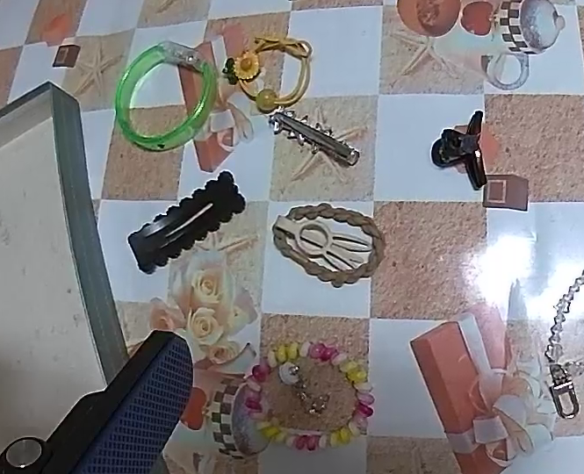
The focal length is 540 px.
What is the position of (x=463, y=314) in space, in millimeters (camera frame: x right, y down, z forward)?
(91, 43, 281)

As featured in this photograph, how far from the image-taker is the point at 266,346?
12.24 inches

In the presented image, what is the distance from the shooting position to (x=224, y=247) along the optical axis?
1.081ft

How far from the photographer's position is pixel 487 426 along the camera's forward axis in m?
0.266

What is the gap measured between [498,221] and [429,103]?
3.24 inches

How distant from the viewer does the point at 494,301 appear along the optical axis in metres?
0.277

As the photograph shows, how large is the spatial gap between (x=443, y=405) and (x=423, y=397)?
0.46 inches

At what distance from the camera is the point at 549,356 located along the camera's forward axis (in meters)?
0.262

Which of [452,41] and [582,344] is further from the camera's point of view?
[452,41]

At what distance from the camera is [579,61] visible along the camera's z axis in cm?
28.2

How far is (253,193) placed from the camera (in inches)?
13.00

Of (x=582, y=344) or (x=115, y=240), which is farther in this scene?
(x=115, y=240)

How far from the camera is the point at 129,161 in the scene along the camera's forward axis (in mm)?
362

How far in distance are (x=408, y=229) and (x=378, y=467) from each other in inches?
5.35

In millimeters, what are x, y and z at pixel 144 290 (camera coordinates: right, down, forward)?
(-96, 35, 342)

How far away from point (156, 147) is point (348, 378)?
0.193 metres

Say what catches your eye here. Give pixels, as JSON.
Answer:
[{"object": "bead bracelet", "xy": [310, 397]}]

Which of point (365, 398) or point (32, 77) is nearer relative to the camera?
point (365, 398)
